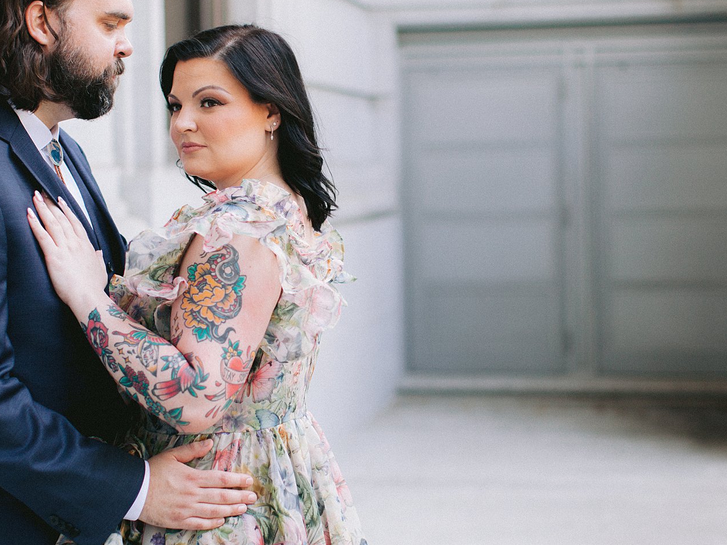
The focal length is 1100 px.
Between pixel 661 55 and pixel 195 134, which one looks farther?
pixel 661 55

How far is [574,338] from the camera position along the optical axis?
859 cm

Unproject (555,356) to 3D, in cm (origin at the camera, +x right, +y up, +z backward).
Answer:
(148, -65, -860)

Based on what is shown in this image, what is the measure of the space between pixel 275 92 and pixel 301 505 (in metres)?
0.78

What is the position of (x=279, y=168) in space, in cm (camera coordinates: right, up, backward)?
(-17, 20, -215)

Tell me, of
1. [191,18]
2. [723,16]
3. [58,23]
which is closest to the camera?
[58,23]

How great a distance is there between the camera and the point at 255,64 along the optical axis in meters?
2.04

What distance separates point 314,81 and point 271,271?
4.92m

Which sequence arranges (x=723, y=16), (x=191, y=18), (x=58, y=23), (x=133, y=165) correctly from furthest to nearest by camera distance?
1. (x=723, y=16)
2. (x=191, y=18)
3. (x=133, y=165)
4. (x=58, y=23)

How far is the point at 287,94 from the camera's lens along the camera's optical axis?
2092 millimetres

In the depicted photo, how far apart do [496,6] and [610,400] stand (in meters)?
3.08

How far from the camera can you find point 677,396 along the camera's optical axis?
8.29 m

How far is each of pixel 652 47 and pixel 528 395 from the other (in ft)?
9.12

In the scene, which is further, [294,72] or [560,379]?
[560,379]

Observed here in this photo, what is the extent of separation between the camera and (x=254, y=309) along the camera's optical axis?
1.89 m

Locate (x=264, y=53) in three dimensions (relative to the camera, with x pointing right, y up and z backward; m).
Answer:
(-0.19, 0.41, -2.06)

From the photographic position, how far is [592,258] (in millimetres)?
8522

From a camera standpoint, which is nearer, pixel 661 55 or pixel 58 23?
pixel 58 23

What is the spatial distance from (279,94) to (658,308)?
682cm

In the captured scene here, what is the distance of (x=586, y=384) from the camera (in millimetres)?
8479

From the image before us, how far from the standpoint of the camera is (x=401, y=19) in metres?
8.34

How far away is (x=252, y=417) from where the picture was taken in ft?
6.66

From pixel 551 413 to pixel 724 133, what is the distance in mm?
2457
